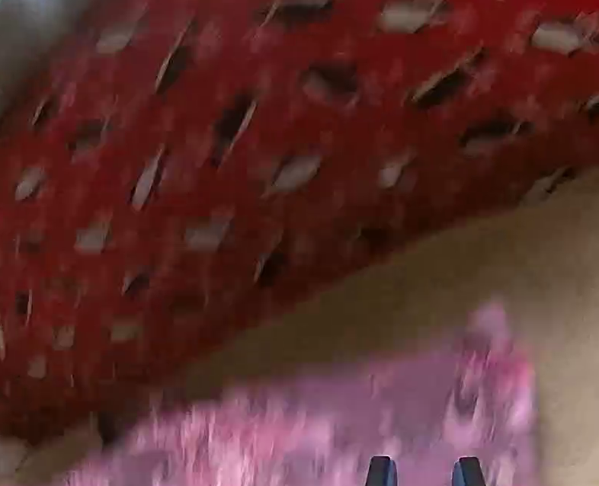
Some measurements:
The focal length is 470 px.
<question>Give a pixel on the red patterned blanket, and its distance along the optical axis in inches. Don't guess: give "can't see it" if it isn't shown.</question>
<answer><330, 94>, 11.9 inches</answer>
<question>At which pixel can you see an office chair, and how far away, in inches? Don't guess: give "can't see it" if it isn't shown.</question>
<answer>can't see it</answer>
